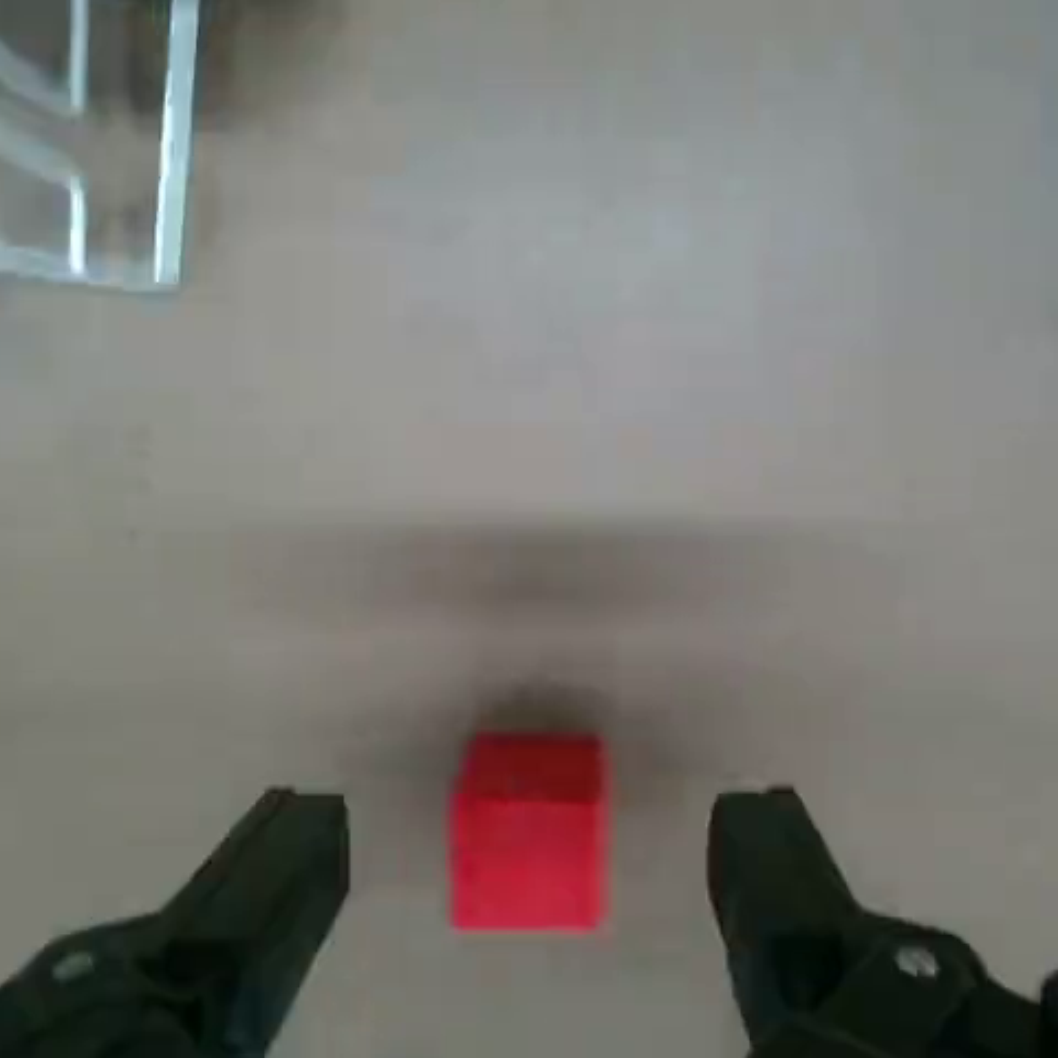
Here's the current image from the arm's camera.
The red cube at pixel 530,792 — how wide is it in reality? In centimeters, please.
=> 4.6 cm
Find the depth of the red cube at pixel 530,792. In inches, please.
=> 10.3 in
